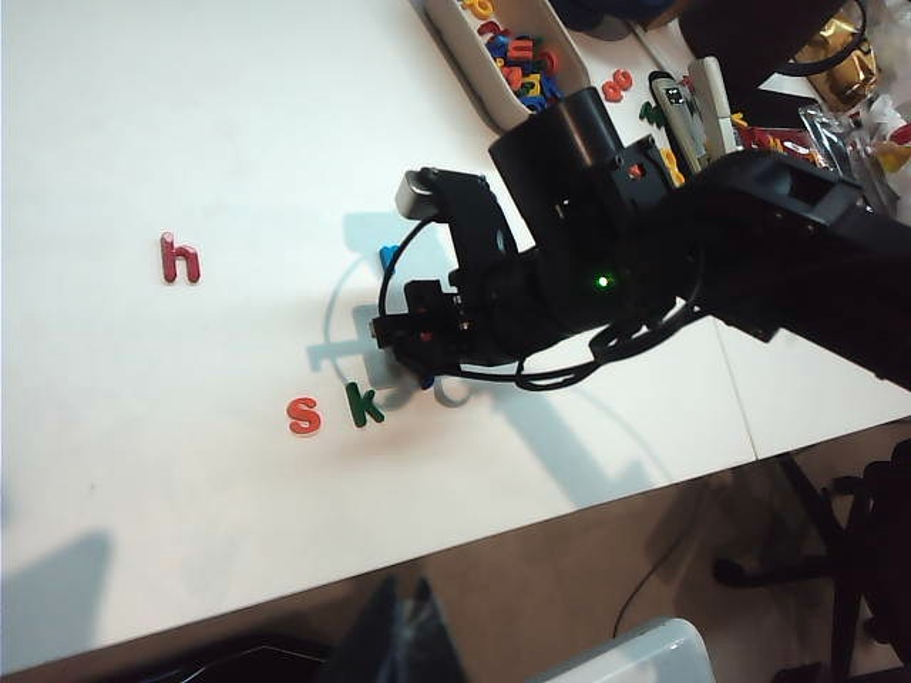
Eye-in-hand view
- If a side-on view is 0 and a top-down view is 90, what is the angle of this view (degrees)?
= 56
